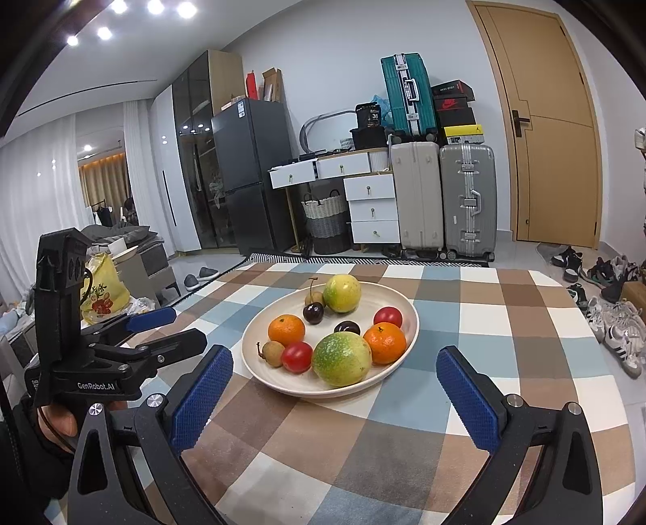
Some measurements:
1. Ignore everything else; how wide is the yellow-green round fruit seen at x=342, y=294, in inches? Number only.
2.1
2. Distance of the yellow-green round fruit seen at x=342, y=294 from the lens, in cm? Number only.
35.0
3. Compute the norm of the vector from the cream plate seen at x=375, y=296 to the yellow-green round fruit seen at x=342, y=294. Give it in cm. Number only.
6.2
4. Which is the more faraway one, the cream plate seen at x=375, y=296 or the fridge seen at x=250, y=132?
fridge
